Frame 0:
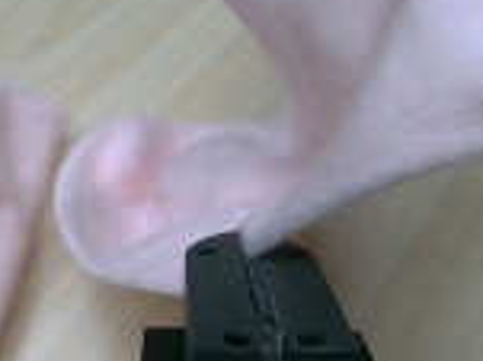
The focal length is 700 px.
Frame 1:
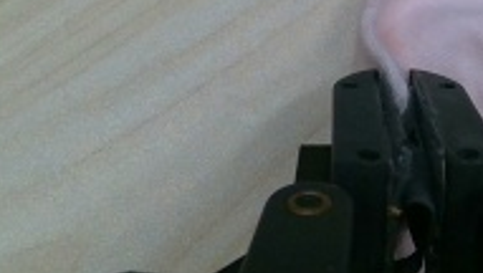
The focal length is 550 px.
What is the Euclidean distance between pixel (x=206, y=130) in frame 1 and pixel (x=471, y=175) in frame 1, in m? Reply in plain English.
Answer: About 0.061 m apart.
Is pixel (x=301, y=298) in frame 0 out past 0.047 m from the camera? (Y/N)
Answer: Y
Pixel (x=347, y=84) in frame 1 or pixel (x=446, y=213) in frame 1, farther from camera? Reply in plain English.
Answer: pixel (x=347, y=84) in frame 1
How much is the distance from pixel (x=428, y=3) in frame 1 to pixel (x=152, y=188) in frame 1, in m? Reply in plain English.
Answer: Close to 0.066 m.
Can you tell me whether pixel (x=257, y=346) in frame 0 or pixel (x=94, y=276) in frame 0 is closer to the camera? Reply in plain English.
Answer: The closer one is pixel (x=257, y=346) in frame 0.
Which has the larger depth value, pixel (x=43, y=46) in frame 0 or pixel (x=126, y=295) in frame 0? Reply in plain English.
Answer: Pixel (x=43, y=46) in frame 0 is further.
